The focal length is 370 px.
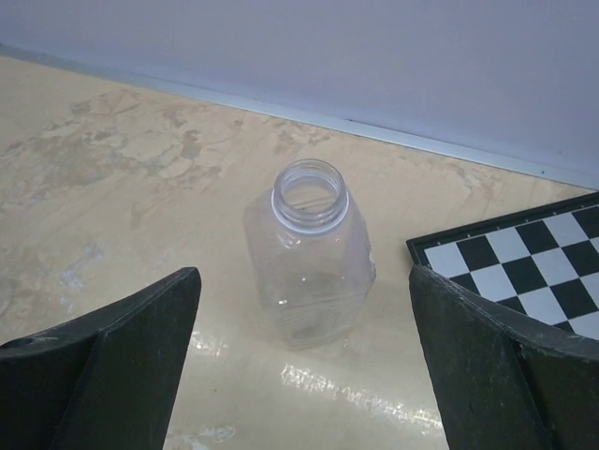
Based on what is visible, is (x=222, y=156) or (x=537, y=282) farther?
(x=222, y=156)

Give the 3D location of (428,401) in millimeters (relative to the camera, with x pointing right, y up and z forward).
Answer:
(115, -162, 347)

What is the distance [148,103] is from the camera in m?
0.515

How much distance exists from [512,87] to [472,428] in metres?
0.414

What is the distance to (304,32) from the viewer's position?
418mm

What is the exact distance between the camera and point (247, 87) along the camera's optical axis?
512 millimetres

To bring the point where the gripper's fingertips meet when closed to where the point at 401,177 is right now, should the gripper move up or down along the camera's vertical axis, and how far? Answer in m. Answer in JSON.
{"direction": "up", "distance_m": 0.084}

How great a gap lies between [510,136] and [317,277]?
0.376 m

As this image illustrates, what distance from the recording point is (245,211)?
439 millimetres

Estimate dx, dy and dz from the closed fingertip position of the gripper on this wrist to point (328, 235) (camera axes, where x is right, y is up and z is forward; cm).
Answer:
(1.3, 1.5, 4.9)

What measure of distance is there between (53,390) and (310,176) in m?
0.145

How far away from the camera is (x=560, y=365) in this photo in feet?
0.200

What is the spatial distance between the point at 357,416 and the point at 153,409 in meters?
0.283

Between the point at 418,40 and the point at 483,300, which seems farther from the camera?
the point at 418,40

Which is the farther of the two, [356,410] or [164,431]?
[356,410]

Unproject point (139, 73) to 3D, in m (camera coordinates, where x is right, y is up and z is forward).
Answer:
(-0.247, 0.232, 0.539)

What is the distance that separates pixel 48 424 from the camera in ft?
0.211

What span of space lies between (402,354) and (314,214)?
24.1 centimetres

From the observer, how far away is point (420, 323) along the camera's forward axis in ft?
0.443

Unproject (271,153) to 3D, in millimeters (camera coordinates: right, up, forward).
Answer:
(-45, 99, 475)

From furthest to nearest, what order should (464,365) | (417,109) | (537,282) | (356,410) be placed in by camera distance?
1. (417,109)
2. (537,282)
3. (356,410)
4. (464,365)

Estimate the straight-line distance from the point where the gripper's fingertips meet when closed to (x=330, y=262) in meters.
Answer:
0.062

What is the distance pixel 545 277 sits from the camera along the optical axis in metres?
0.376

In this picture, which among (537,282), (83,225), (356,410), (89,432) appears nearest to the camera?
(89,432)

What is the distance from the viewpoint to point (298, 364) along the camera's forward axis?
0.363 metres

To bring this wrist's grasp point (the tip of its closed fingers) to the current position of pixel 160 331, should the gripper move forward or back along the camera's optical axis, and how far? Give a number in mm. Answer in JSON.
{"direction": "back", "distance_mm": 40}

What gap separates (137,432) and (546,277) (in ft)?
1.328
